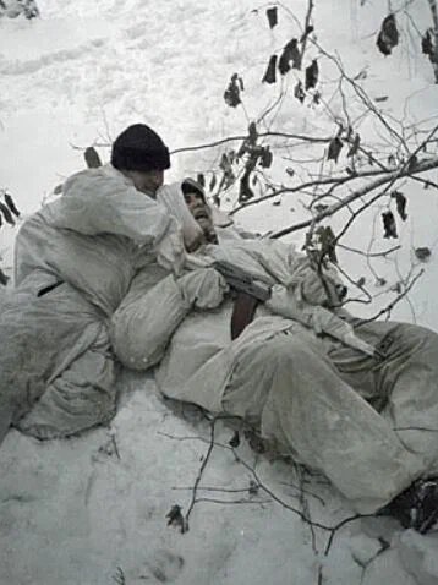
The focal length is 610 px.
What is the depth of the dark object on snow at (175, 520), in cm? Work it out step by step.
Edge pixels: (173, 505), (182, 533)
True size: about 10.6 cm
Size in the image = sqrt((182 - 173)^2 + (533 - 505)^2) = 29 px
Distance = focal length * true size / size in the image = 610 * 10.6 / 29 = 223.0 cm
